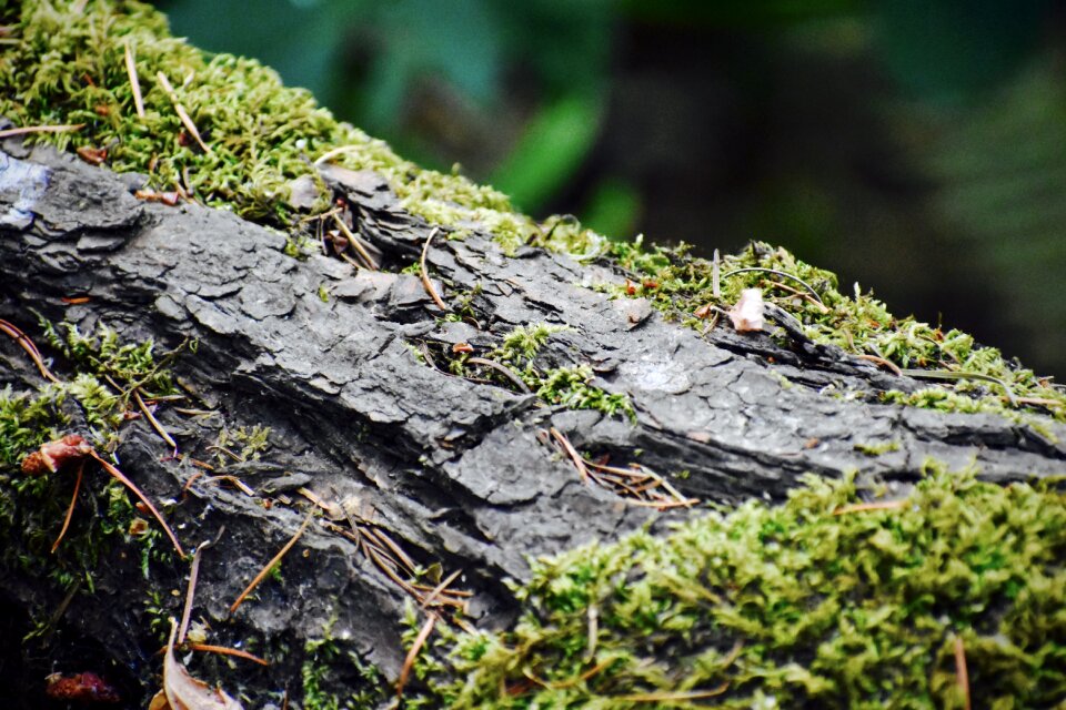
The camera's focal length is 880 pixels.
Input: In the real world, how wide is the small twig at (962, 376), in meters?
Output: 0.002 m.
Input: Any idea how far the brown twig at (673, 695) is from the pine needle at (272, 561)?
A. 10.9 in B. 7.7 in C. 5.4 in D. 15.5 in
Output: C
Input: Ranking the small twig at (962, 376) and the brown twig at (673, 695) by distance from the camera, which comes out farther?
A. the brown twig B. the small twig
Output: B
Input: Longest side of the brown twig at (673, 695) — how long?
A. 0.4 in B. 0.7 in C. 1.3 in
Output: C
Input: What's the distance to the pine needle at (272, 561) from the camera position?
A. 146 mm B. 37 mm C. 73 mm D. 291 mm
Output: D
